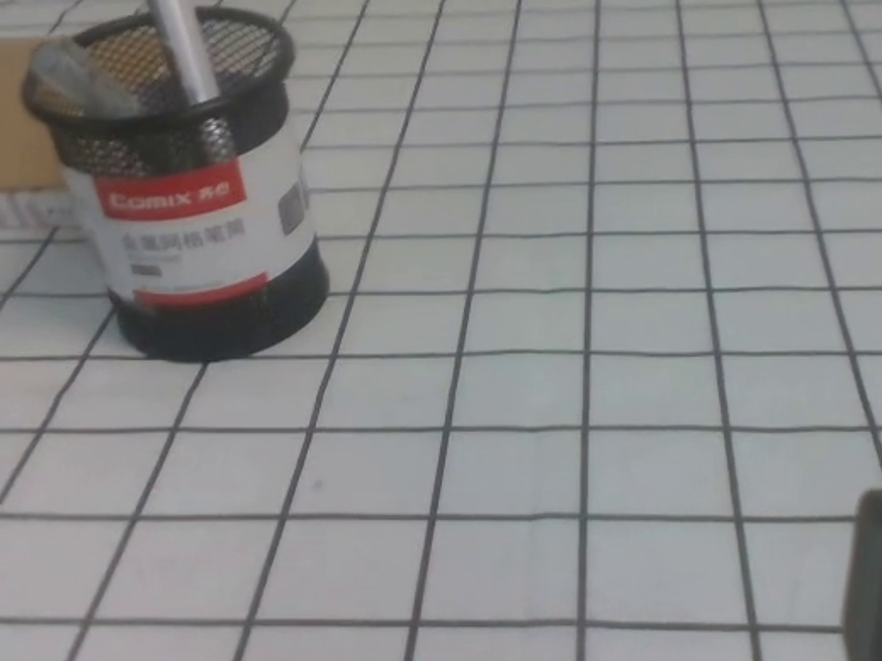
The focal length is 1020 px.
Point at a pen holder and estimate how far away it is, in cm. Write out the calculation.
Pixel: (191, 197)
Opposite edges: (76, 203), (301, 169)
Size in pixels = √((301 - 76)² + (203 - 169)²) = 228 px
Physical size ≈ 7.7 cm
Depth = focal length × physical size / size in pixels = 1020 × 7.7 / 228 = 34.4 cm
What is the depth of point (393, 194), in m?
0.47
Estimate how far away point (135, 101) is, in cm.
34.2
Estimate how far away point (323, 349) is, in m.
0.39
